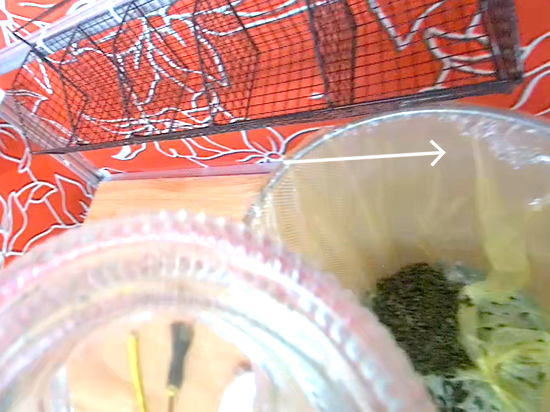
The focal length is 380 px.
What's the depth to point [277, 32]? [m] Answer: 0.486 metres.
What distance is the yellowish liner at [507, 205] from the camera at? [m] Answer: 0.359 metres.
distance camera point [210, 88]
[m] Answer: 0.590 metres.
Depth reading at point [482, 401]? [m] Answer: 0.491 metres.
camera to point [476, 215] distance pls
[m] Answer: 0.406 metres.
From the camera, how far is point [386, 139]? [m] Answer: 0.364 metres.
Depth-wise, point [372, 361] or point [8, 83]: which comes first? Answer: Point [372, 361].
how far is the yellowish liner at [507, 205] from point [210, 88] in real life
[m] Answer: 0.394 metres.
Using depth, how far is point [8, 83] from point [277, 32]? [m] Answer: 0.568 metres.
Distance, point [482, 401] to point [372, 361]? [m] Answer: 0.476 metres.
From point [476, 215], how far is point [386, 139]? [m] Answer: 0.106 metres.
